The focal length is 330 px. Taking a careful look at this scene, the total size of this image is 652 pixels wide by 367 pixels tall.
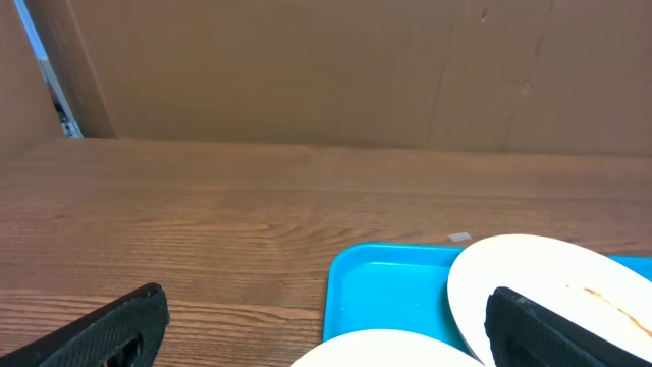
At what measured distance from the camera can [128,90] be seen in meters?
0.617

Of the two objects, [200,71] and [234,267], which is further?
[200,71]

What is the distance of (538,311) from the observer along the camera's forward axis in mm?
76

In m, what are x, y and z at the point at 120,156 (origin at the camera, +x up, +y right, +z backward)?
(0.048, -0.354, -0.561)

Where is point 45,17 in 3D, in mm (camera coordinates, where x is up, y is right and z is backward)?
(286, -485, -563)

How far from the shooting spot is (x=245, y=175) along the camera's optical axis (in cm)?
51.1

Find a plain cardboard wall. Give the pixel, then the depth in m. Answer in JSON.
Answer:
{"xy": [307, 71], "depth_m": 0.563}

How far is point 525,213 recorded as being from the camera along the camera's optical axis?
43.7 cm

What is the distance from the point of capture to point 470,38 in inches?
20.18

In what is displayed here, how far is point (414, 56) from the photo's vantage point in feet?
1.748

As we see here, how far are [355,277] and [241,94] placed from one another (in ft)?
1.352

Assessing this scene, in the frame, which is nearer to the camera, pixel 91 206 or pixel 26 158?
pixel 91 206

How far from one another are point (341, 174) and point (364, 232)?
0.147 m

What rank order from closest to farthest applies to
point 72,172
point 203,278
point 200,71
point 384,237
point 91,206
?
1. point 203,278
2. point 384,237
3. point 91,206
4. point 72,172
5. point 200,71

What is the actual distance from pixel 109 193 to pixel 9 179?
16.9cm

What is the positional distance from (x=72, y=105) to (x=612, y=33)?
955 millimetres

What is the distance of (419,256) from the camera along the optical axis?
0.345 meters

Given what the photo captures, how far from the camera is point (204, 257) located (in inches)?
13.87
